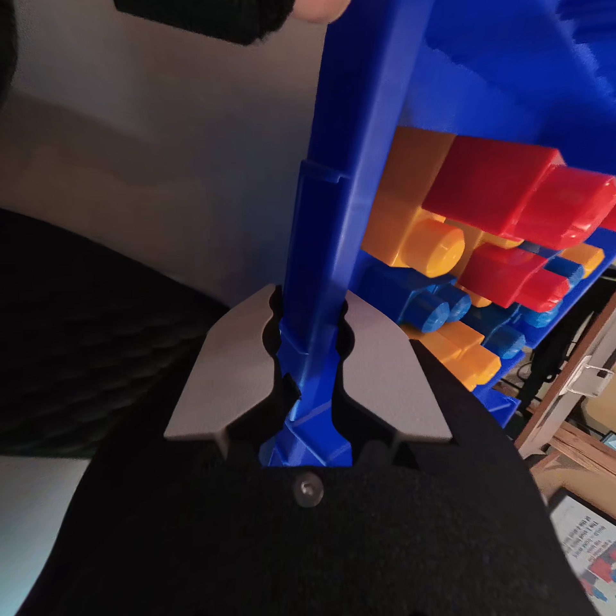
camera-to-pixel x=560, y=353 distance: 136 centimeters
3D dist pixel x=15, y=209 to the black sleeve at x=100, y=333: 7 centimeters
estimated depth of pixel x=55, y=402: 14 centimeters
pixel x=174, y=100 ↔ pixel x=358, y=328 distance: 15 centimeters
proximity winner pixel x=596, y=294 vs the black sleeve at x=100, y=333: The black sleeve at x=100, y=333
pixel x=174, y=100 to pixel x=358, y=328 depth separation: 3 centimeters
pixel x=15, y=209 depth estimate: 12 centimeters
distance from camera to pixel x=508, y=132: 17 centimeters
